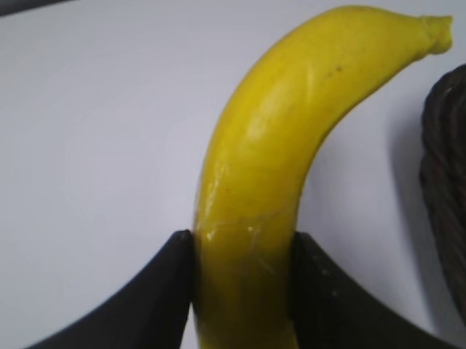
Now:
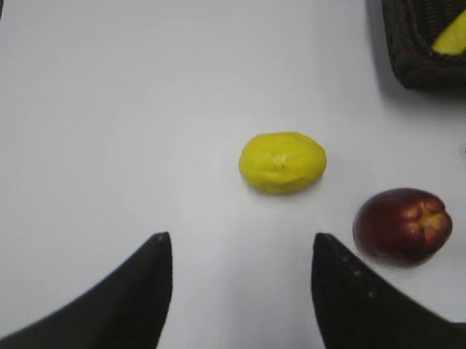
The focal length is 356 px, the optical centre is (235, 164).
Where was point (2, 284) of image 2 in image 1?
out of view
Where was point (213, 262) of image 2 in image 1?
out of view
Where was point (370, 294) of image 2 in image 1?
on the gripper
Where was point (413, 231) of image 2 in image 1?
out of view
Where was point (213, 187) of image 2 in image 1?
out of view
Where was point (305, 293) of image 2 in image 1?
out of view
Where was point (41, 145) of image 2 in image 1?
out of view
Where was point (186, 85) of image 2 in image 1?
out of view
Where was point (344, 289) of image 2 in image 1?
on the gripper
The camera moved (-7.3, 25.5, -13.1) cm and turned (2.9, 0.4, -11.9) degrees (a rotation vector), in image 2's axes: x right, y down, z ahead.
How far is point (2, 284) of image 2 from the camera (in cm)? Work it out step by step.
Same point in image 1: out of view, so can't triangulate
Depth ≈ 37.5 cm
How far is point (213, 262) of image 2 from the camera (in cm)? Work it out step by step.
Same point in image 1: out of view, so can't triangulate
Depth ≈ 36.7 cm
